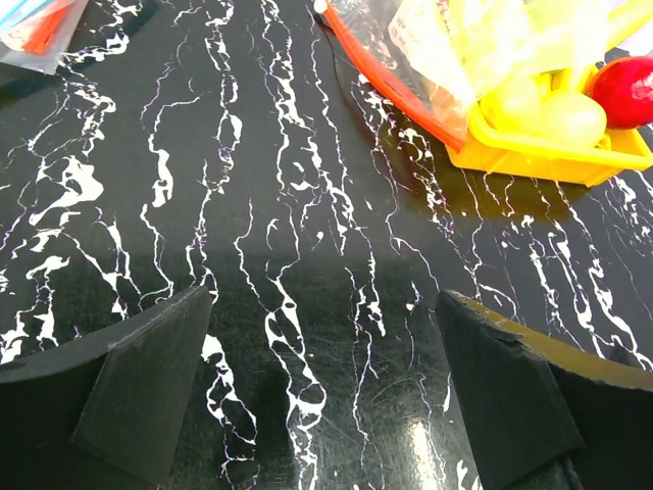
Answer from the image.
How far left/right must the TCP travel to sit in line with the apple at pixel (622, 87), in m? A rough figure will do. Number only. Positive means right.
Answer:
0.31
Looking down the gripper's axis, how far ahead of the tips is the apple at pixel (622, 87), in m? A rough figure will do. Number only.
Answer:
0.31
